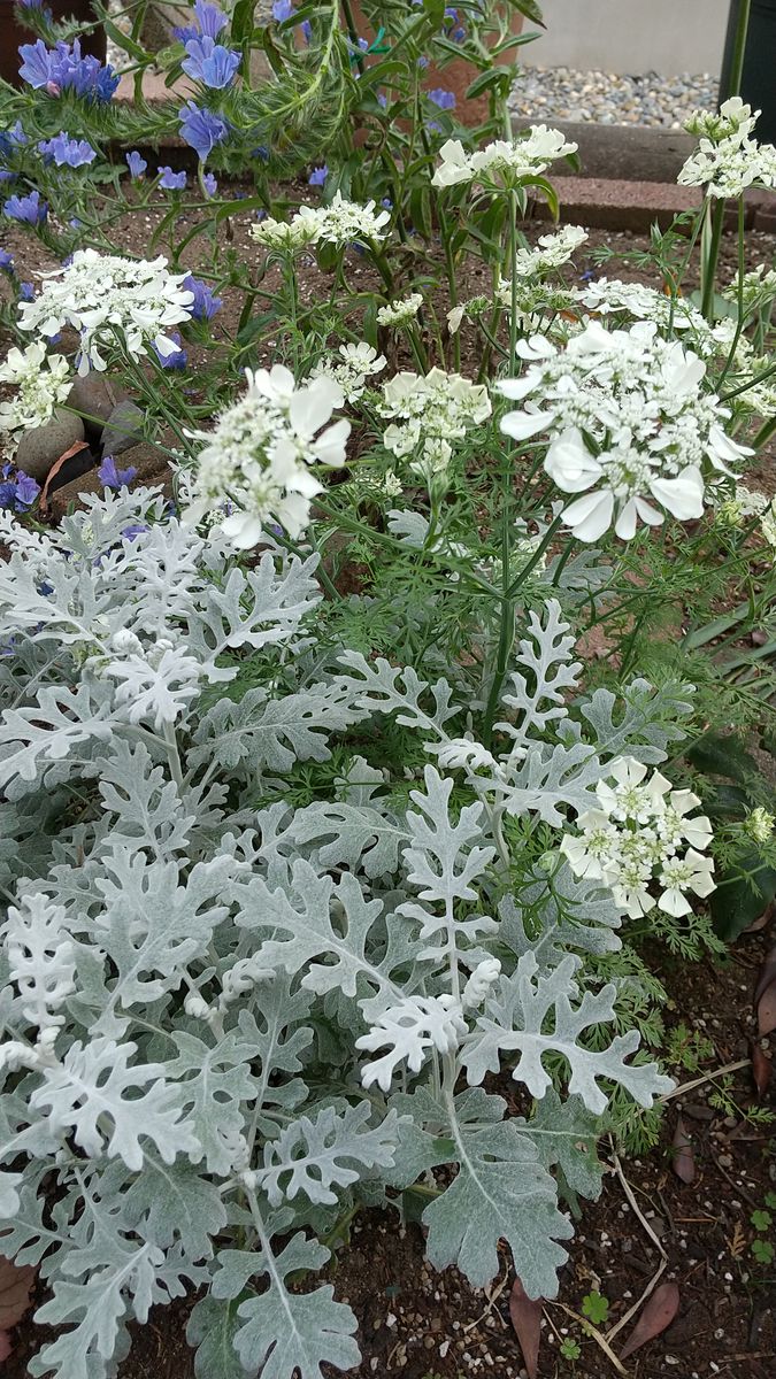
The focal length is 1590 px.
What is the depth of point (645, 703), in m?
0.71
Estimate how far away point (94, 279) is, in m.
0.68
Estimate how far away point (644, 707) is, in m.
0.72
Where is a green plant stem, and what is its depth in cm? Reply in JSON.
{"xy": [712, 256], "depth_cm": 84.8}
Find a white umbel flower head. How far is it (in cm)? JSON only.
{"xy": [623, 426], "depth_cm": 58.4}
